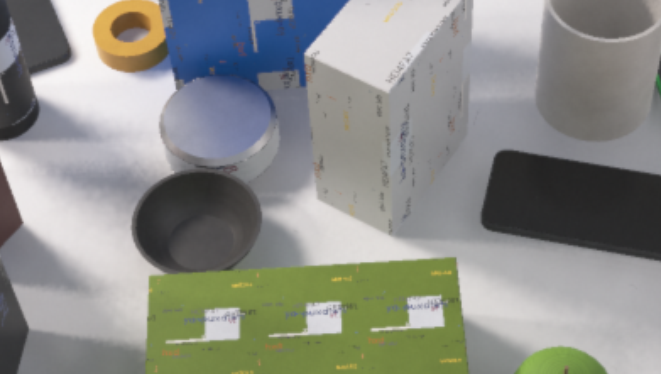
Input: What's the camera depth reading for point [320, 256], in cm?
Output: 102.9 centimetres.
Input: What's the camera depth reading for the bowl at pixel [196, 222], in cm?
Output: 104.6 centimetres.
Input: What's the camera depth reading for point [313, 227], in cm?
Output: 104.4 centimetres.
Input: What's the camera depth reading for point [611, 298], in cm?
Output: 99.8 centimetres.
Input: What's the camera depth reading for point [274, 132], in cm?
Output: 106.0 centimetres.
Input: What's the camera depth reading for point [195, 244], in cm?
Output: 103.5 centimetres.
Input: depth of point [300, 271]
Give it in cm.
Output: 94.1 centimetres.
Input: i need the depth for point [289, 151]
Give it in cm.
Output: 108.5 centimetres.
